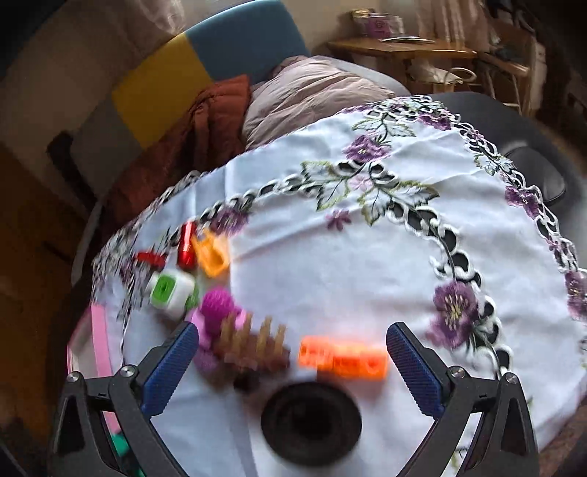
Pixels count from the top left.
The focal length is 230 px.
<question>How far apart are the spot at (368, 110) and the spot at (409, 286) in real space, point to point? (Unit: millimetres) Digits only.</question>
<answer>310</answer>
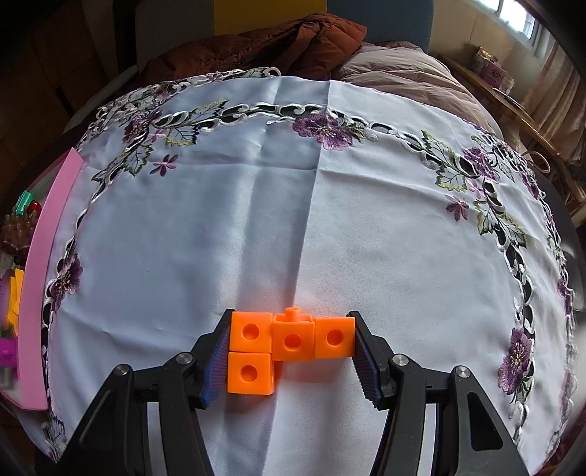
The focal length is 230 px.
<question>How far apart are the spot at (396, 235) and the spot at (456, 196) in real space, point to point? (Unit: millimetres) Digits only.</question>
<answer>94</answer>
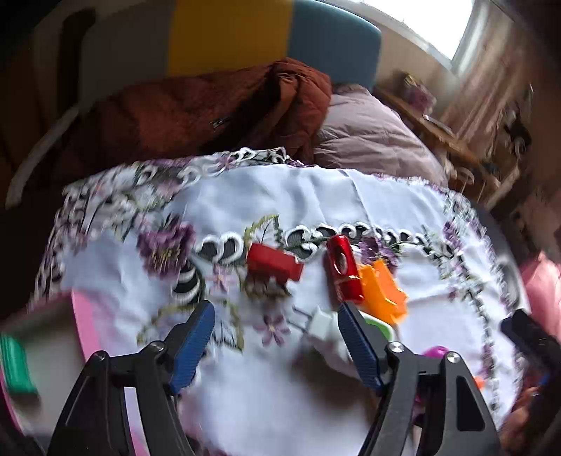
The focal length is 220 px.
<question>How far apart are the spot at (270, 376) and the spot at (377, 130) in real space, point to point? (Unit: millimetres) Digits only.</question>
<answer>522</answer>
